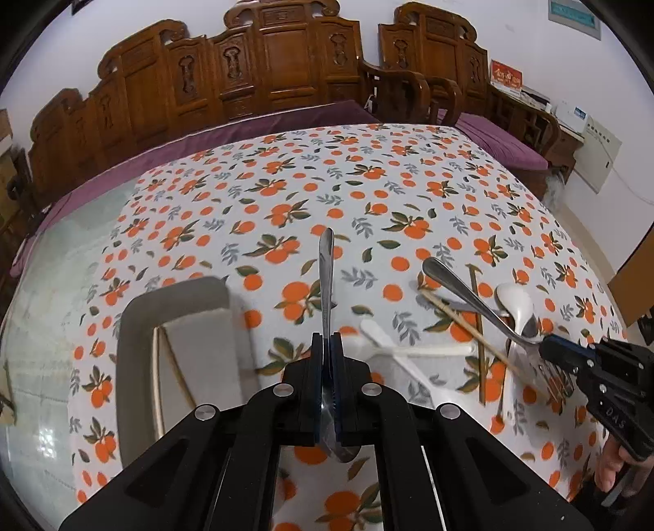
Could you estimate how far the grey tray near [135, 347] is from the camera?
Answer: about 7.3in
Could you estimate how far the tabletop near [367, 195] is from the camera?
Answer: about 13.8in
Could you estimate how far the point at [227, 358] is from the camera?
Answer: about 8.4in
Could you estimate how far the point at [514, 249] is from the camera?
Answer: about 11.3in
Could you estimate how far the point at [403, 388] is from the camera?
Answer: about 7.7in
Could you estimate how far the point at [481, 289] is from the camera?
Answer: about 9.9in
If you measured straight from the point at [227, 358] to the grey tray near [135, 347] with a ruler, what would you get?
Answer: about 3.8in
